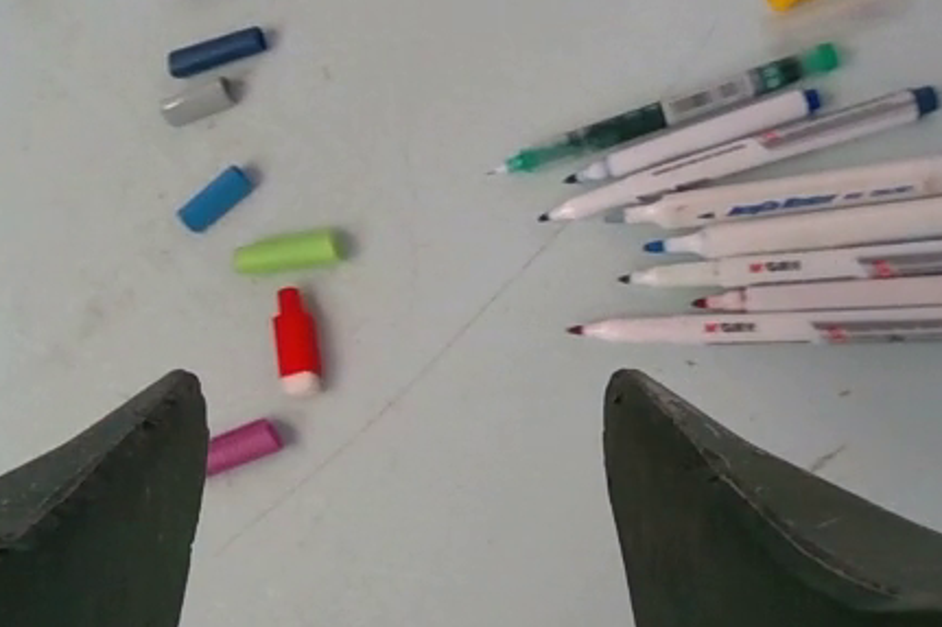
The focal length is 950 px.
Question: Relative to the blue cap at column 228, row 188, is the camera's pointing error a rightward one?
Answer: Yes

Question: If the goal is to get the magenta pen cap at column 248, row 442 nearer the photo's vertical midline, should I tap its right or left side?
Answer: Left

